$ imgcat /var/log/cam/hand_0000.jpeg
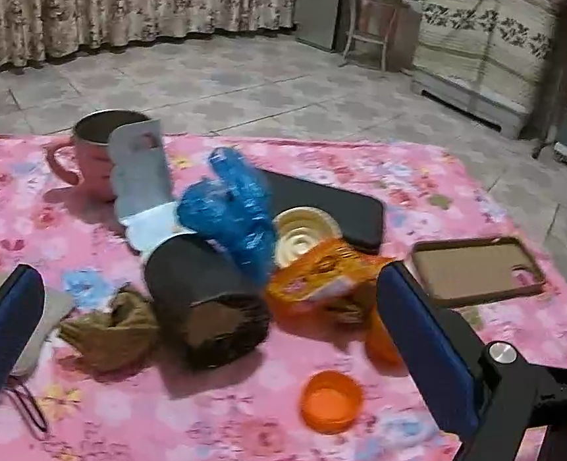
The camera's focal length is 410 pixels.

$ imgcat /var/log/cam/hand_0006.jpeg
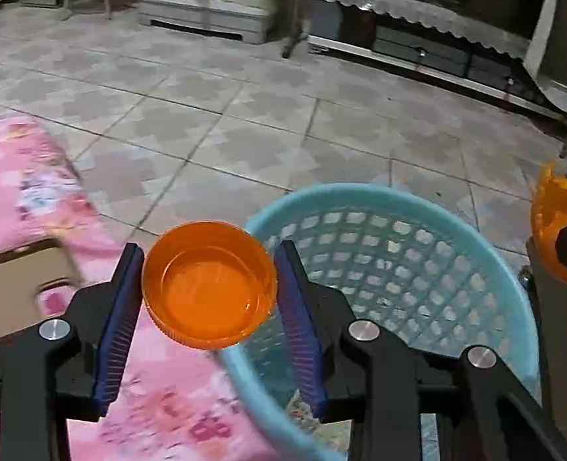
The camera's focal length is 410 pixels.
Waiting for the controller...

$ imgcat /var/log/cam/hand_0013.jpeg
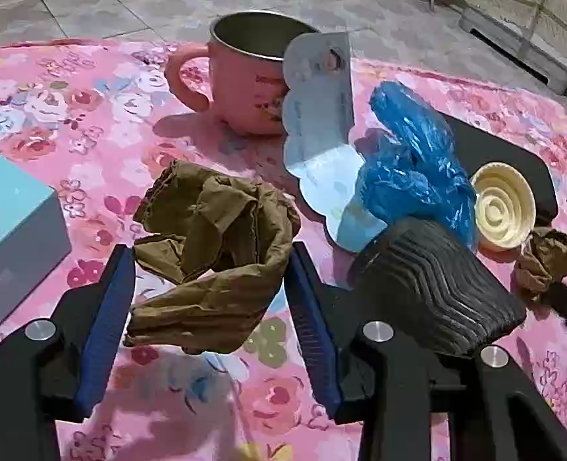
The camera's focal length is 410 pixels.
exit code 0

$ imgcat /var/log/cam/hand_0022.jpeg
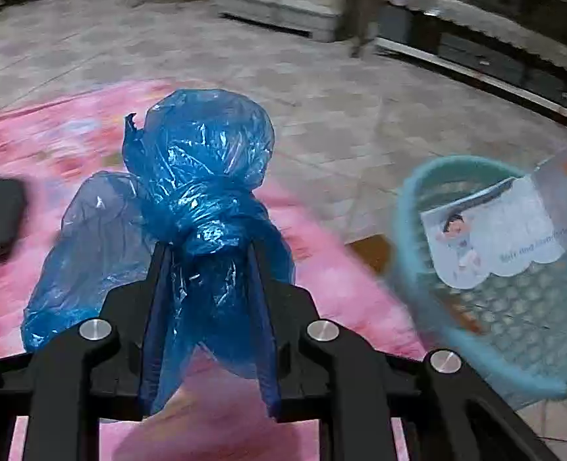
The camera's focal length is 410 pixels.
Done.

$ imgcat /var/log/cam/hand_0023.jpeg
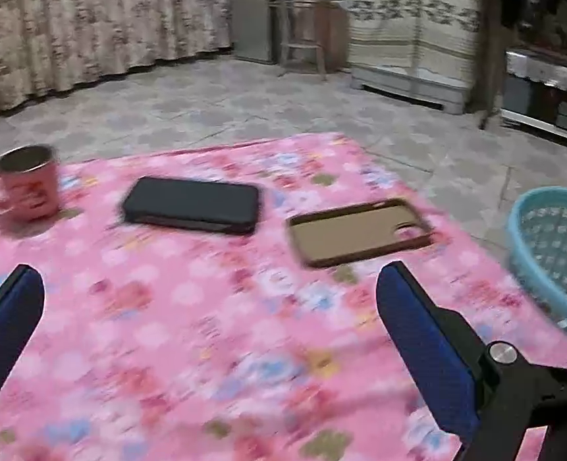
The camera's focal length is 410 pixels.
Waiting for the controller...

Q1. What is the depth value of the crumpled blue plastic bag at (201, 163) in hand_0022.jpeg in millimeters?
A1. Depth: 134mm.

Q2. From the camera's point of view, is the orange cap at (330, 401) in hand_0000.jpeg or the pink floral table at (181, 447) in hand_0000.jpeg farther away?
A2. The orange cap is further.

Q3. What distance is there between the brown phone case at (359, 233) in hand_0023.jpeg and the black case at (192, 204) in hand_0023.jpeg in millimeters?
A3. Around 183mm.

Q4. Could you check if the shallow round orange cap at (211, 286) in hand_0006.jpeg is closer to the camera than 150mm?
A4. Yes.

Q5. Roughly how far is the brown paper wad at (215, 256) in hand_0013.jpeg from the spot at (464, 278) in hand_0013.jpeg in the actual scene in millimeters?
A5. Around 110mm.

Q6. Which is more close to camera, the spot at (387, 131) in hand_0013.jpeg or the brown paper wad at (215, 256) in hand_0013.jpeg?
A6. The brown paper wad at (215, 256) in hand_0013.jpeg, by the look of it.

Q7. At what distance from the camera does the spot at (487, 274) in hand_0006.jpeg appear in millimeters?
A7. 331mm from the camera.

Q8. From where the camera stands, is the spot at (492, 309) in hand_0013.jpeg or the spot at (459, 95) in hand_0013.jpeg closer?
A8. The spot at (492, 309) in hand_0013.jpeg, I think.

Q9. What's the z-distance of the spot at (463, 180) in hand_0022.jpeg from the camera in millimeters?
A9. Around 386mm.

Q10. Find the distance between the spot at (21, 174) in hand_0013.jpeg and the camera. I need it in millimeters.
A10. 163mm from the camera.

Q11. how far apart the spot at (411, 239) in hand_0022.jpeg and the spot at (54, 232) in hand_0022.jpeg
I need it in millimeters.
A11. Straight line: 257mm.

